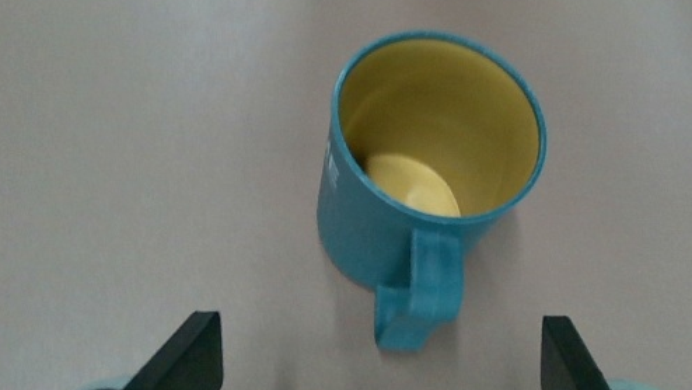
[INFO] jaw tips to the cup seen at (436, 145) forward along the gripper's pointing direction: 12 cm.
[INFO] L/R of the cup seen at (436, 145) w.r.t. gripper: Right.
